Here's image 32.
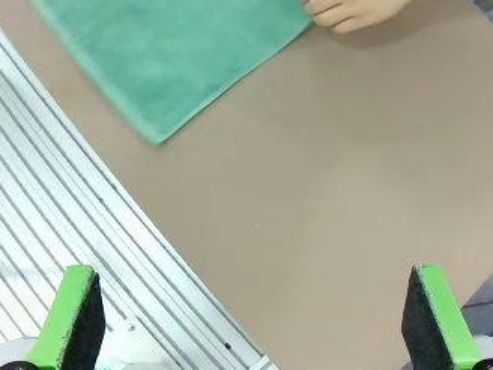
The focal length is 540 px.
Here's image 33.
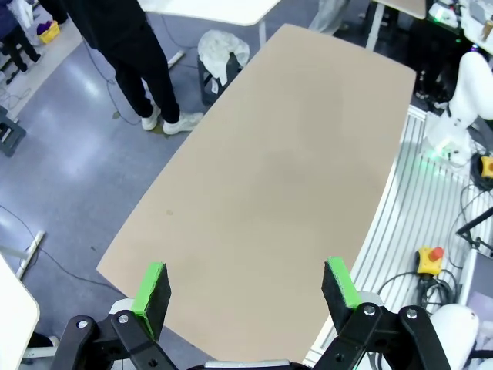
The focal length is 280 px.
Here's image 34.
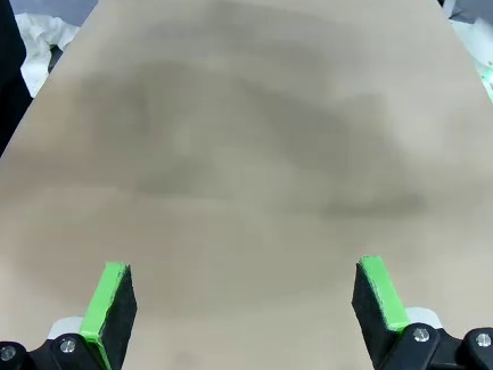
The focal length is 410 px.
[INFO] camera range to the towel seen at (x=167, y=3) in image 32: 0.778 metres
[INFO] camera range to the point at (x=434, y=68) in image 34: 0.527 metres
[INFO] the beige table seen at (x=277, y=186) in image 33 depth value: 0.760 metres
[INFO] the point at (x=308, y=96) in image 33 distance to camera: 0.883 metres
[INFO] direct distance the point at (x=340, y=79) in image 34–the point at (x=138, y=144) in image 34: 0.259 metres
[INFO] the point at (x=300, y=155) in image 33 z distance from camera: 0.794 metres
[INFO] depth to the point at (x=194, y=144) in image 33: 0.842 metres
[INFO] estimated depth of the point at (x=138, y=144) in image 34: 0.420 metres
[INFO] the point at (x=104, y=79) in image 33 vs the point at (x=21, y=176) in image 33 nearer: the point at (x=21, y=176) in image 33
